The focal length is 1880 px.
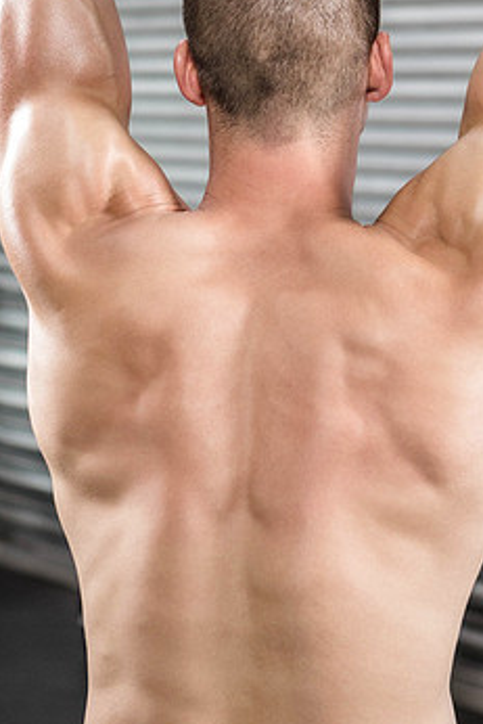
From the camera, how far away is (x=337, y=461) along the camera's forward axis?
4.50ft

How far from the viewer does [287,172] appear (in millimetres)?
1428

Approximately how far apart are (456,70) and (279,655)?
122 inches

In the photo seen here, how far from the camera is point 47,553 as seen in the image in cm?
567

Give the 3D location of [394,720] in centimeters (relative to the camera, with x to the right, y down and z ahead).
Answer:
(11, 27, 142)

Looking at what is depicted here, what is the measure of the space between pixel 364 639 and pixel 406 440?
5.9 inches

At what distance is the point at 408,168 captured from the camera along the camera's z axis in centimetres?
447

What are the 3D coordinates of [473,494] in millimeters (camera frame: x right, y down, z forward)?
(172, 98, 1395)

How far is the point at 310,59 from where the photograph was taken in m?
1.41

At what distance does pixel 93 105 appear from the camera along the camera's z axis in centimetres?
148

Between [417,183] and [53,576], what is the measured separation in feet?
14.1

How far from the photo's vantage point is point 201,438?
140cm

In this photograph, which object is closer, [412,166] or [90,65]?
[90,65]

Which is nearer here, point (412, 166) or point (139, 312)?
point (139, 312)

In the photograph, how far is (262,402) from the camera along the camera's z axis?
1.38 meters

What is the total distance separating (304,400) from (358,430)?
0.04m

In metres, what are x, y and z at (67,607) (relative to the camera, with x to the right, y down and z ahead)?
(-0.47, 0.67, 5.22)

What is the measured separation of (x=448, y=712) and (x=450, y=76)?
3.04 metres

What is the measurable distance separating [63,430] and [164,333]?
0.12 meters

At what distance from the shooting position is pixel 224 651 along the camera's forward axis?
4.64ft

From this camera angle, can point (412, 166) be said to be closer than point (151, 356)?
No
